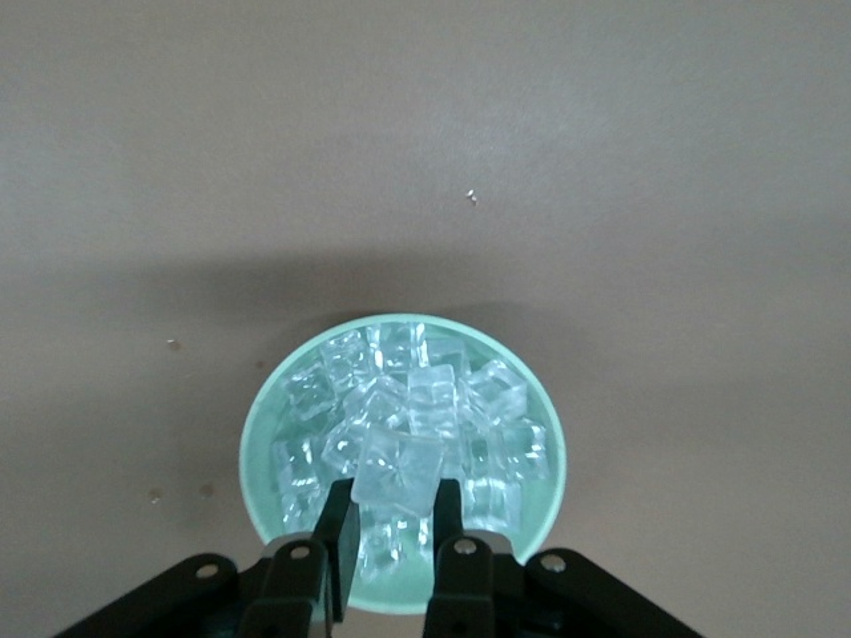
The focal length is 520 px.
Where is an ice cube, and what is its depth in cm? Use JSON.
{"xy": [495, 391], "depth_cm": 21.6}
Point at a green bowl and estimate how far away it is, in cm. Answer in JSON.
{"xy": [406, 592], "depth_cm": 23.3}
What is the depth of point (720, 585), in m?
0.288
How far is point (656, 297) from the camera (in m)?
0.252
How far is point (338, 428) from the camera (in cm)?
22.4
